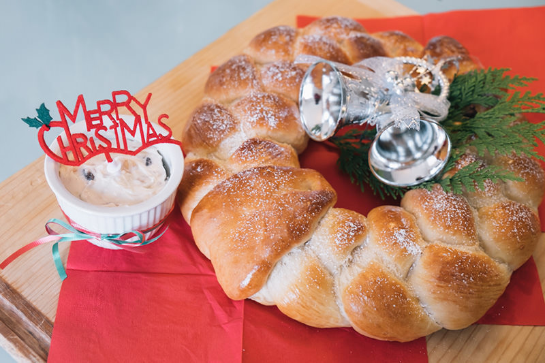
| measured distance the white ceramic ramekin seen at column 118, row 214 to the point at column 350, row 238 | 6.2 inches |
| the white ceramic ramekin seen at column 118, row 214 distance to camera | 19.4 inches |
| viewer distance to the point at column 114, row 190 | 20.0 inches |
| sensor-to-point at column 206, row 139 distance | 22.6 inches |
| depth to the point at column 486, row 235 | 21.2 inches |
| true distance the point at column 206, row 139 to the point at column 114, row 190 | 3.7 inches |
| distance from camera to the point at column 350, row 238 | 20.3 inches |
